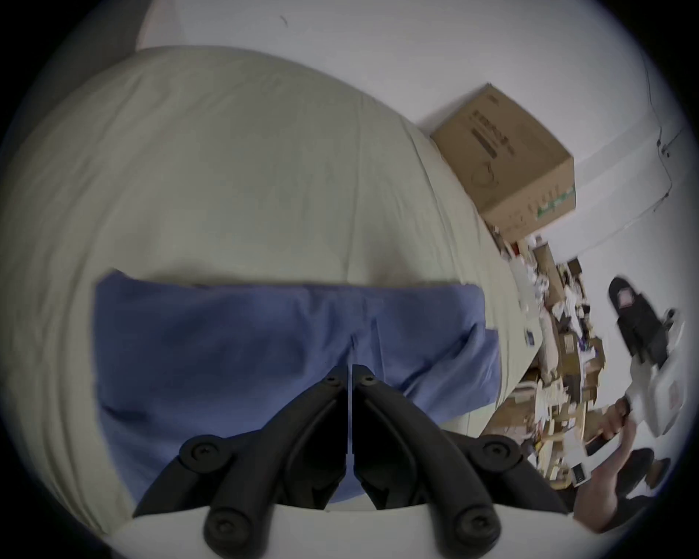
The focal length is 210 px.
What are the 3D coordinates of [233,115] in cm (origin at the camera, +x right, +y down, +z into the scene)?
(-16.0, -22.6, 20.1)

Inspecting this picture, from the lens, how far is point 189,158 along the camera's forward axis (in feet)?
0.484

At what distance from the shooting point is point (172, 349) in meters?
0.097

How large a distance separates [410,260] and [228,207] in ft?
0.739

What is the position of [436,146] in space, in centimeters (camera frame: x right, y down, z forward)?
(45.9, -70.5, 89.9)

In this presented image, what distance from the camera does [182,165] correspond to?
0.464 ft

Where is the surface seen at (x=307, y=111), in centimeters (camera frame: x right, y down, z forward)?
(-7.7, -31.1, 30.3)

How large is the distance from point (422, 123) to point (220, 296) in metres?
1.230

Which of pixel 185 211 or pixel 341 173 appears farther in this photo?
pixel 341 173

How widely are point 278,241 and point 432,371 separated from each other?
0.203 m

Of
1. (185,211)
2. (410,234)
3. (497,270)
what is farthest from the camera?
(497,270)

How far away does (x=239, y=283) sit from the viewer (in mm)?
142

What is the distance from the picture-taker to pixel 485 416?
274 millimetres

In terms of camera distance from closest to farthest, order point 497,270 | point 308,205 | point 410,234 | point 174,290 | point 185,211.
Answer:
point 174,290
point 185,211
point 308,205
point 410,234
point 497,270

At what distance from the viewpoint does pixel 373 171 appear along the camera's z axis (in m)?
0.321

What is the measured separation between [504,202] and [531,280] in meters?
0.357

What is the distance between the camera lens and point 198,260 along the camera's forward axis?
0.129m

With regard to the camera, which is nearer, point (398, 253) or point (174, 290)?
point (174, 290)

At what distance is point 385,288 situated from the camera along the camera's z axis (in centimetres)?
22.2

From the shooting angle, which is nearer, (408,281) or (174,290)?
(174,290)

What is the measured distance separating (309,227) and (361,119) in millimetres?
426

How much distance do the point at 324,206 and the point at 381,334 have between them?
0.488ft

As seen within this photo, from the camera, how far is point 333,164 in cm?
26.8
